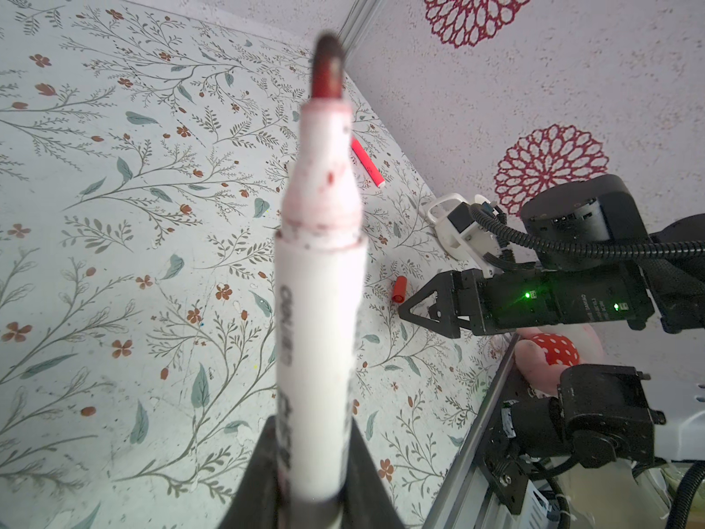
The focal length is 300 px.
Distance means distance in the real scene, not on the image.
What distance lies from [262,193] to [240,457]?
0.27 metres

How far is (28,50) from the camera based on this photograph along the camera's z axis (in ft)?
0.84

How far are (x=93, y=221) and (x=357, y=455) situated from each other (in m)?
0.29

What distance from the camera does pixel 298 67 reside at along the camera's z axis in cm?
59.0

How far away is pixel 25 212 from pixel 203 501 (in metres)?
0.25

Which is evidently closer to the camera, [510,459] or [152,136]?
[152,136]

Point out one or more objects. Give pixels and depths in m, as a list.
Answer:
- white-barrelled marker pen (317, 298): 0.046 m

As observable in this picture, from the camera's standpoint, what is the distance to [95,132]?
0.868 feet

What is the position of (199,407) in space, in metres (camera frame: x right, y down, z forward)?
(-0.122, 0.106, 0.221)

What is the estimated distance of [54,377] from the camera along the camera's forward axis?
173 millimetres

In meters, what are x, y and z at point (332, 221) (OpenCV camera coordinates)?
(-0.003, -0.006, 0.044)

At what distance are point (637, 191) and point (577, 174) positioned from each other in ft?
0.27

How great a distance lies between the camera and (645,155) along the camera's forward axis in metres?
0.54

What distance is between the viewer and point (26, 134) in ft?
0.73

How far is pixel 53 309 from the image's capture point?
18.7 cm

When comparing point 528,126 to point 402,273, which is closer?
point 402,273

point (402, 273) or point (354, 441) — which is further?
point (402, 273)

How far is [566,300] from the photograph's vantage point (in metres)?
0.30
